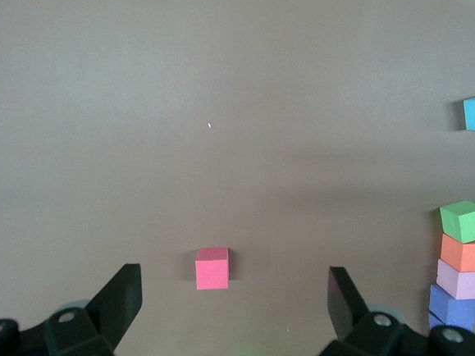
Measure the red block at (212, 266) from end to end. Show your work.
Physical span ≈ 7.8 cm
Opposite edges: (212, 248), (212, 289)
Apparent span = 289 - 248 = 41 px
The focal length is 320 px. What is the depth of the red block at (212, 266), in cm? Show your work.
Depth = focal length × physical span / apparent span = 320 × 7.8 / 41 = 60.9 cm
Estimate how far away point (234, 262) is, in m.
0.67
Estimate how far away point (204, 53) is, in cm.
60.0
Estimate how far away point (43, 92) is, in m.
0.59
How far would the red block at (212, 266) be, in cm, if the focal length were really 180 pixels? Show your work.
Depth = focal length × physical span / apparent span = 180 × 7.8 / 41 = 34.2 cm
